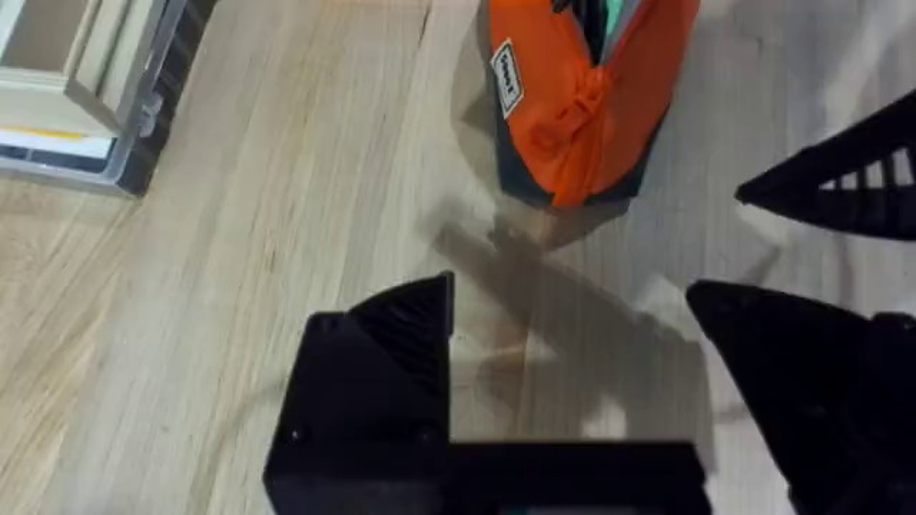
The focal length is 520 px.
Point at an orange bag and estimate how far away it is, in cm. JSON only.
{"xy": [580, 109], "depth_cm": 22.2}
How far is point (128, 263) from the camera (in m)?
0.289
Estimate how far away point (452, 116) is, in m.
0.314
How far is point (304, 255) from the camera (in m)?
0.290
